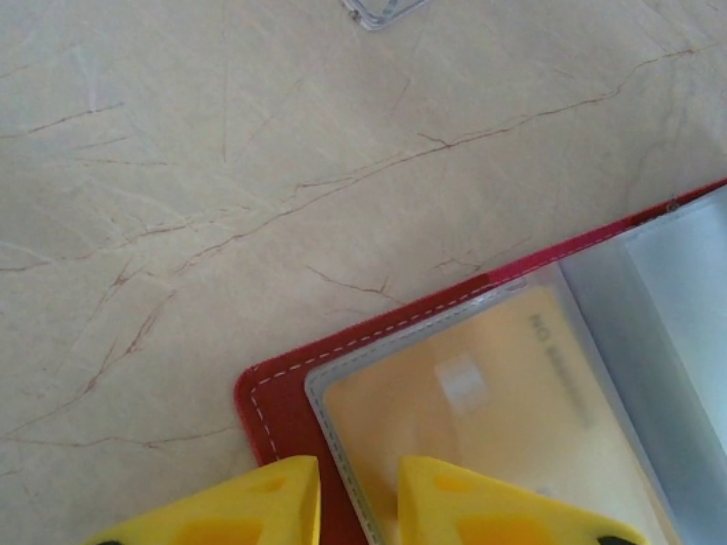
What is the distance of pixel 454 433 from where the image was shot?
10.2 centimetres

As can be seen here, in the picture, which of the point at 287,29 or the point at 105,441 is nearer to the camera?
the point at 105,441

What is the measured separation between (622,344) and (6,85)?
0.136 metres

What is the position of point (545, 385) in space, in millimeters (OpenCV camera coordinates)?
(37, 23, 109)

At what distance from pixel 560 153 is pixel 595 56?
35mm

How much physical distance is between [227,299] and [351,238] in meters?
0.029

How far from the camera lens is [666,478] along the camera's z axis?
118 mm

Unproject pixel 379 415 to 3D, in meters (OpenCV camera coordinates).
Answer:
(0.003, 0.027, 0.100)

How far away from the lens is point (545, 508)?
2.74 inches

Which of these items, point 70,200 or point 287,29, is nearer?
point 70,200

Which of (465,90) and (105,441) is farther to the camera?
(465,90)

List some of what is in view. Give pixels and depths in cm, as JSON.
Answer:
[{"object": "gold card", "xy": [498, 391], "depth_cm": 10.6}]

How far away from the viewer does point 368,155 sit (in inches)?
4.64

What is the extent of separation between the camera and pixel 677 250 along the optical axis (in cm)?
13.3

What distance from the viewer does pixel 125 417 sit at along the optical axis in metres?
0.089

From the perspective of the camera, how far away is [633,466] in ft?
0.371

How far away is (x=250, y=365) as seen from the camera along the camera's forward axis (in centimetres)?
9.9

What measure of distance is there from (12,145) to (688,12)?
0.190 m
